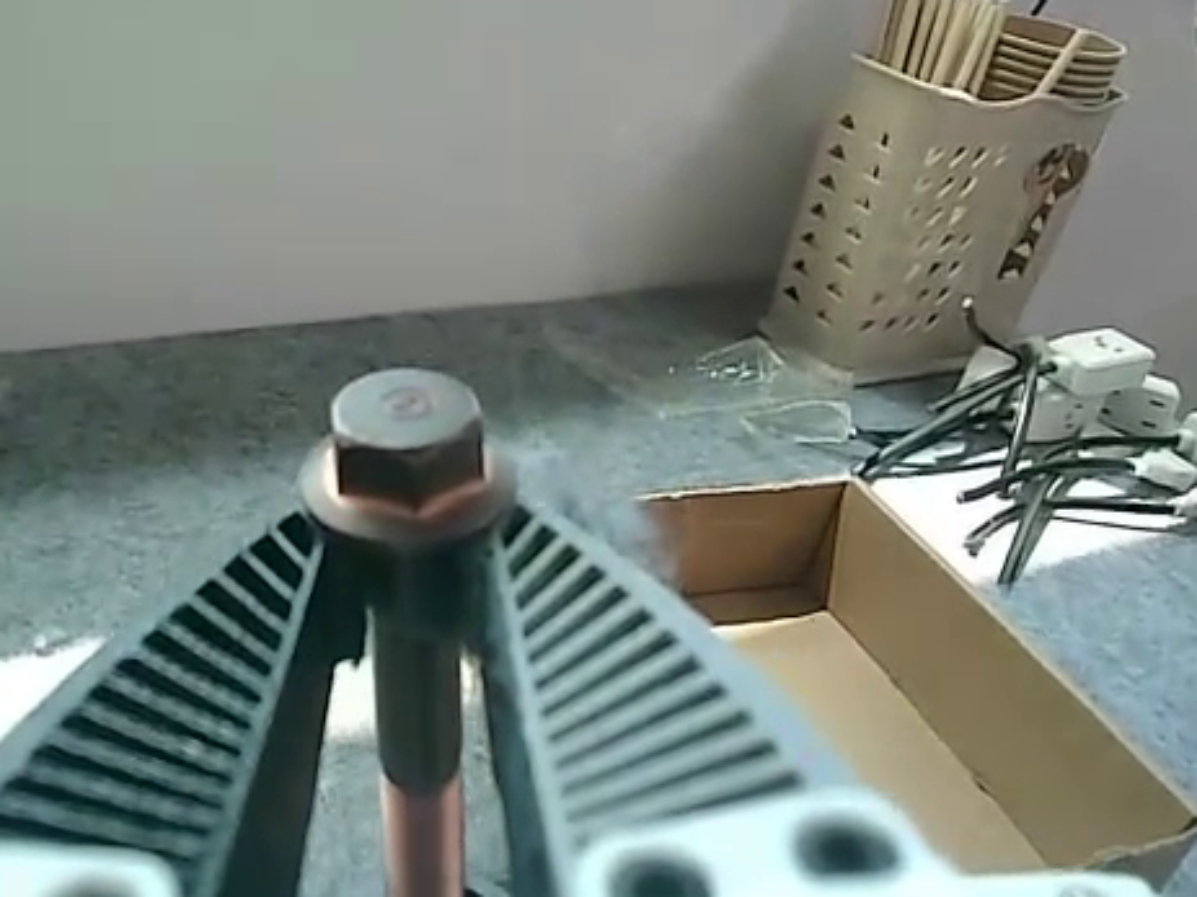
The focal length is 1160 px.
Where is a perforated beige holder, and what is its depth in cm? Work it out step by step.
Pixel: (921, 200)
Endpoints: (859, 382), (979, 101)
Apparent size = sqrt((979 - 859)^2 + (382 - 101)^2) = 306 px
Actual size ≈ 15.3 cm
Distance from the camera = focal length * actual size / apparent size = 1160 * 15.3 / 306 = 58.0 cm
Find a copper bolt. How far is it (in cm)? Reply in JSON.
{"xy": [412, 601], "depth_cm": 11.6}
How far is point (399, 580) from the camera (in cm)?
11.5
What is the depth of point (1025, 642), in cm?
36.0
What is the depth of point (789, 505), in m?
0.424
